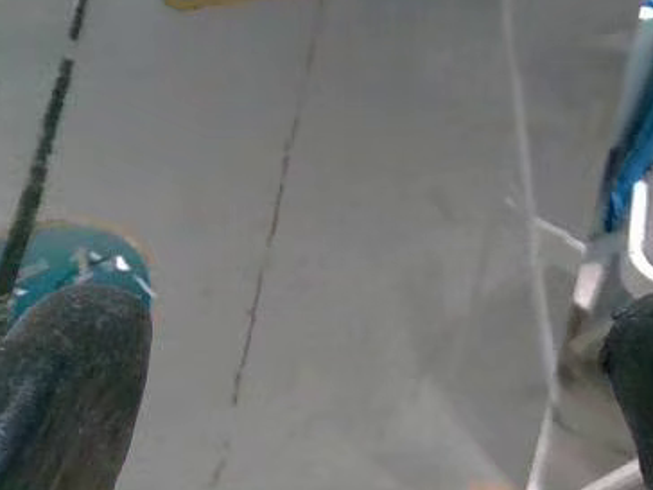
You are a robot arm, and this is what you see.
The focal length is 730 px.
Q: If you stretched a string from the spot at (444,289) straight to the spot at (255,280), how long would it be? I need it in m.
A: Around 0.150 meters
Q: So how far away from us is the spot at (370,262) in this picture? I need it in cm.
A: Around 31.1 centimeters
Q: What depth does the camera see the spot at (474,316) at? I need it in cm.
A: Around 42.4 centimeters
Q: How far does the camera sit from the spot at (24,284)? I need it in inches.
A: Around 7.3 inches
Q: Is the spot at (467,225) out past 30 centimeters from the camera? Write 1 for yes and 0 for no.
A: 1
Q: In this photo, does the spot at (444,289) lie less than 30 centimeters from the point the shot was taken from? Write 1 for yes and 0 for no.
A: 0
